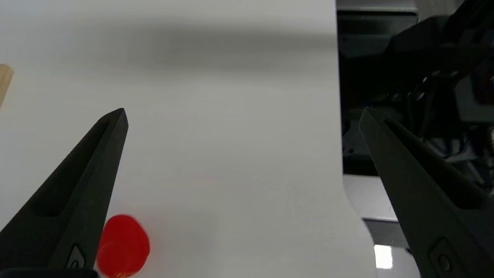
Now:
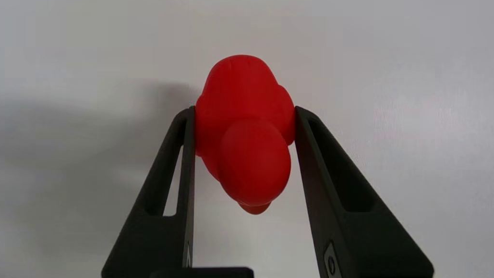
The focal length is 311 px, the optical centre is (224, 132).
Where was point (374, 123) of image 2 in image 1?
[183, 207]
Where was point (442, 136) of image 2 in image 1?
[224, 212]
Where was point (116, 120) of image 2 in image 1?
hidden
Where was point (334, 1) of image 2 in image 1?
[161, 139]
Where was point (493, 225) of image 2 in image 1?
[259, 269]
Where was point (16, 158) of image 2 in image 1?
out of view
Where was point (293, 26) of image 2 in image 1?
[139, 154]
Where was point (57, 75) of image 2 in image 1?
[4, 190]
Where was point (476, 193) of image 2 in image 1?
[247, 248]
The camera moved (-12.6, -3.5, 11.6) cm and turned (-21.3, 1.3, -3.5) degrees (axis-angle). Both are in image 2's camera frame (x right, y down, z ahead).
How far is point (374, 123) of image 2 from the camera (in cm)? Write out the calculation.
In image 1: (183, 207)
Lens distortion: small
Corrected for the turn = (183, 207) rotated by (21.3, -1.3, 3.5) degrees = (176, 87)
Parallax in x = 176 - 374 = -198 px
Pixels from centre = 176 - 224 = -48 px
Depth = (focal length · move right - pixels from centre · move ahead) / parallax = (311 · (-12.6) - (-48) · 11.6) / (-198) = (-3918.6 - (-556.8)) / (-198) = -3361.8 / (-198) = 17.0 cm
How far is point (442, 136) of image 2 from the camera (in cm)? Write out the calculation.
In image 1: (224, 212)
Lens distortion: small
Corrected for the turn = (224, 212) rotated by (21.3, -1.3, 3.5) degrees = (216, 94)
Parallax in x = 216 - 442 = -226 px
Pixels from centre = 216 - 224 = -8 px
Depth = (focal length · move right - pixels from centre · move ahead) / parallax = (311 · (-12.6) - (-8) · 11.6) / (-226) = (-3918.6 - (-92.8)) / (-226) = -3825.8 / (-226) = 16.9 cm
